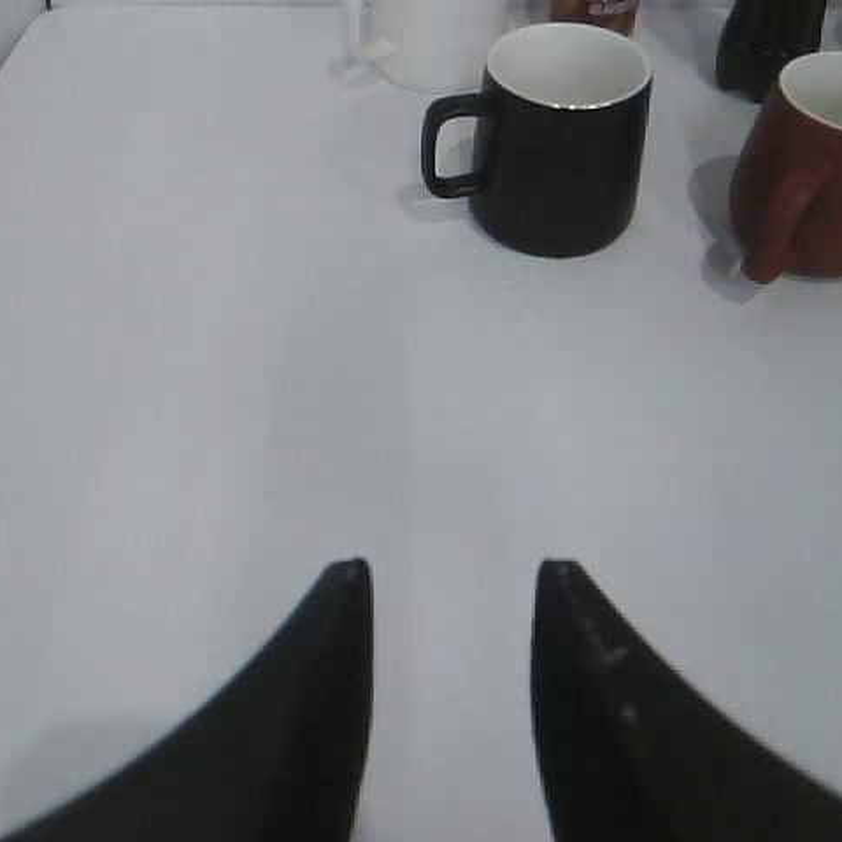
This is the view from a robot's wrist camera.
### how far do the fingers have to go forward to get to the black cup located at <562, 106>
(in centimeters)
30.4 cm

### Could you tell me how far to the left or right the black cup located at <562, 106> is from the fingers? (in centimeters)
5.3 cm to the right

### Report the black cup located at <562, 106>'s offset above or below the gripper's aim line in the gripper's own frame. (in centimeters)
5.6 cm up

